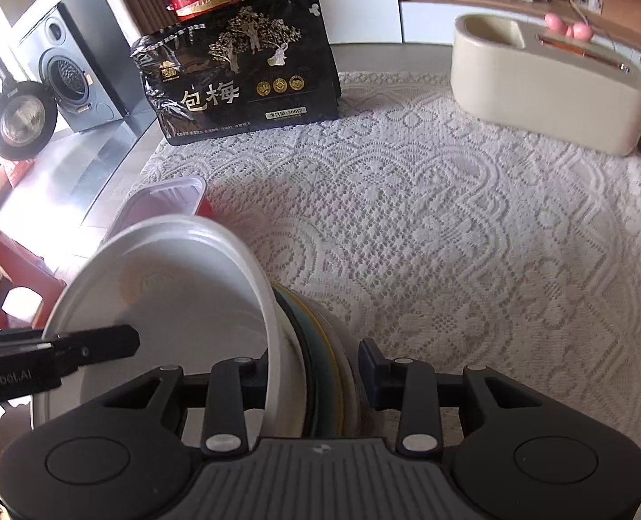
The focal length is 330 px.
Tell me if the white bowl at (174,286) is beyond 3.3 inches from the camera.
yep
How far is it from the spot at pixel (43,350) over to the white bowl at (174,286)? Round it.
3 inches
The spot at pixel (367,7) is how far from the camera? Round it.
46 inches
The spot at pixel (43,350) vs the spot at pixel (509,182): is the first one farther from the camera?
nope
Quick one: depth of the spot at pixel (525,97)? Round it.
11 inches
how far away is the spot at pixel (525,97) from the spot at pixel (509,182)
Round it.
4 inches
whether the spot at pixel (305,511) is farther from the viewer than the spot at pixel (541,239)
nope
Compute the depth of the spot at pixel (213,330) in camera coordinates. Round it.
6 inches
